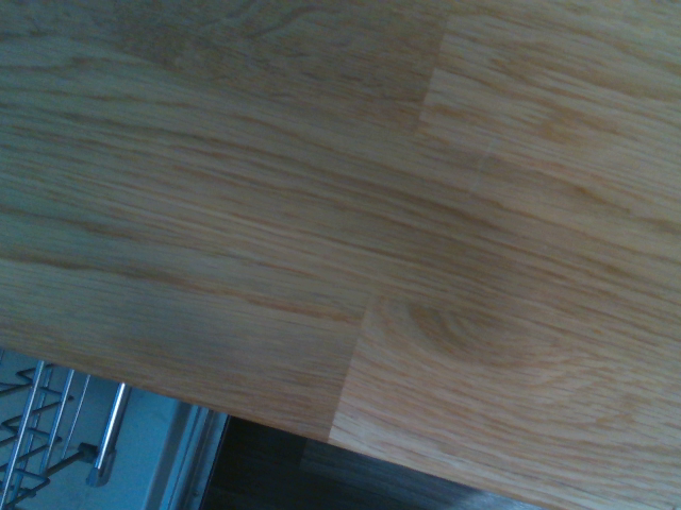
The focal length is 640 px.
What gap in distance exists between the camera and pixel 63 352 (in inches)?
8.08

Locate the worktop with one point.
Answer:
[341,211]

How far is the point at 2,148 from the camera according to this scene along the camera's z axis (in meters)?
0.205
